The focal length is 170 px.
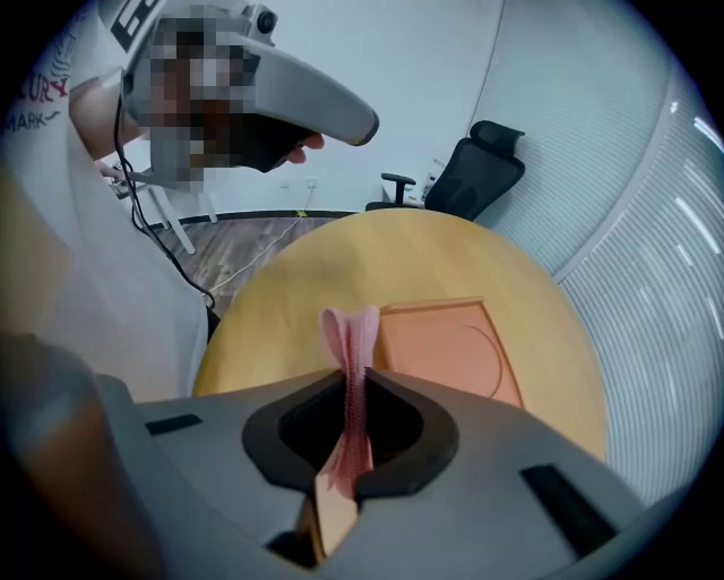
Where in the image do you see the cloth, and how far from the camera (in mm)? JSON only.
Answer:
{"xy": [351, 339], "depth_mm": 102}

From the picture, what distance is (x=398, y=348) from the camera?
0.157 m

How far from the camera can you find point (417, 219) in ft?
1.511

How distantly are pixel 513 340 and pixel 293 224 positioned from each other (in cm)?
180.6

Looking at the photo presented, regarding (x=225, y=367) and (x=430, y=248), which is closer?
(x=225, y=367)

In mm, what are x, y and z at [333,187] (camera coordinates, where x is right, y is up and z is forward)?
(-263, 943, 1494)

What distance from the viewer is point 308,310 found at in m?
0.243

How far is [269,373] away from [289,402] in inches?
6.20

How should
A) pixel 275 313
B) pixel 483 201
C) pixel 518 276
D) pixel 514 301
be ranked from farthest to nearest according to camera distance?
pixel 483 201 → pixel 518 276 → pixel 514 301 → pixel 275 313

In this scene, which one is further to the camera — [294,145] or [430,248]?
[430,248]

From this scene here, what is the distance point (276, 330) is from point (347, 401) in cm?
16.6

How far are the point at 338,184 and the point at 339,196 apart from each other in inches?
5.11

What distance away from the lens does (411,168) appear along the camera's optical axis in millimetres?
1372

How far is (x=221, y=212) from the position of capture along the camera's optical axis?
1478mm

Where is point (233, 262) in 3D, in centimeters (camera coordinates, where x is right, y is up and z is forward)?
(-104.0, 19.5, 120.6)

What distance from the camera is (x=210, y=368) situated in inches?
6.55

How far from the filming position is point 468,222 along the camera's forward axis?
52.1 cm

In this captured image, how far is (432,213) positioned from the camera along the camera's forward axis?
503 mm
